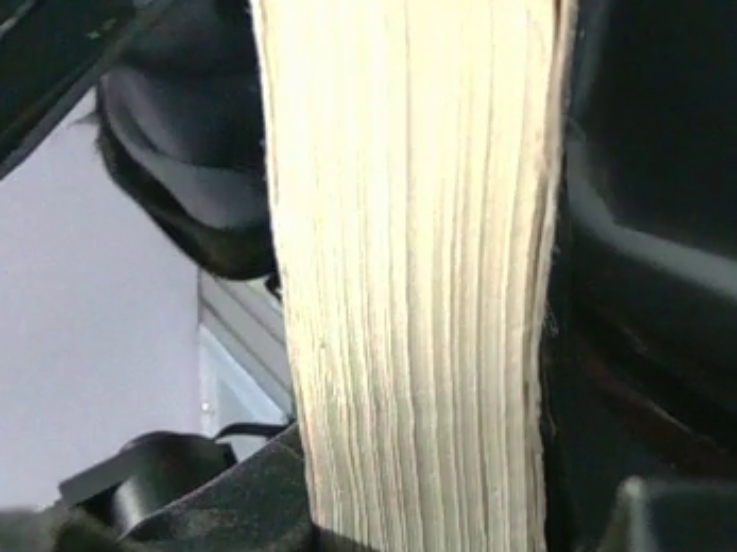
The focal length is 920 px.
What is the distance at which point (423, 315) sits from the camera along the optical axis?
6.8cm

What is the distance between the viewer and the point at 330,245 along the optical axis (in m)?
0.069

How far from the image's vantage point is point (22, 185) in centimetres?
65.7

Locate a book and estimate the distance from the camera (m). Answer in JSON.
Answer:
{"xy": [419, 164], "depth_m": 0.064}

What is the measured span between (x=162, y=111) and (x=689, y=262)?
161 millimetres

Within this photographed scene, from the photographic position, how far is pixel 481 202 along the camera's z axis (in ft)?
0.207

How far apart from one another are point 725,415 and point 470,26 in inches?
9.81

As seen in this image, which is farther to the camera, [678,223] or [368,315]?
[678,223]

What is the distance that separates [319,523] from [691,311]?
0.727ft

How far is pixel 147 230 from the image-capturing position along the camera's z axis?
711 millimetres

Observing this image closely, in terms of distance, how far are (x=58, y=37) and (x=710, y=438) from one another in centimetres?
22.1

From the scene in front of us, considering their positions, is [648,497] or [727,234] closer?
[648,497]

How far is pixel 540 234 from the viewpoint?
0.064m

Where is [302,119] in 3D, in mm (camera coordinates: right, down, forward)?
(-4, -11, 66)

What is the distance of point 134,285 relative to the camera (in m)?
0.721

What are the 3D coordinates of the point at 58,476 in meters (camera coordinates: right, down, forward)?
(-0.229, 0.151, 0.747)

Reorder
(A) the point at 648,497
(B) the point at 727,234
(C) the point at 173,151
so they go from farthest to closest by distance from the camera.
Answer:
(C) the point at 173,151, (B) the point at 727,234, (A) the point at 648,497

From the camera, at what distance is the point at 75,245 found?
68.9cm
